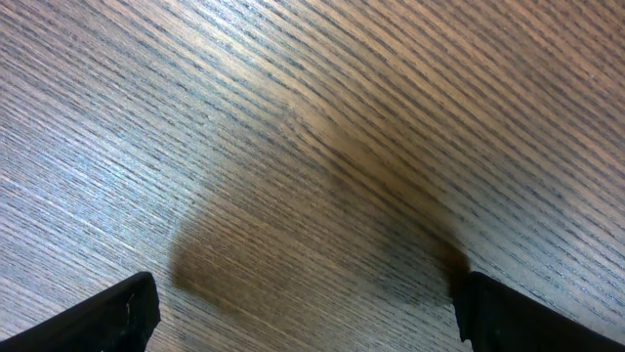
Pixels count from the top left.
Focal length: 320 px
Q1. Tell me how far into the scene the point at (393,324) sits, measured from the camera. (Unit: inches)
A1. Around 4.1 in.

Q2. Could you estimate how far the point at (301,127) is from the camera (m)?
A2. The point at (301,127) sits about 0.090 m away.

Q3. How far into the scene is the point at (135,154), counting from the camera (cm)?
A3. 9.4 cm from the camera.

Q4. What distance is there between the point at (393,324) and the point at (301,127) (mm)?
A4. Just about 70 mm.

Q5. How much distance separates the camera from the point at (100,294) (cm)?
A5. 7.5 cm, roughly.

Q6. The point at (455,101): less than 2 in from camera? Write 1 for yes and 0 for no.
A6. 0

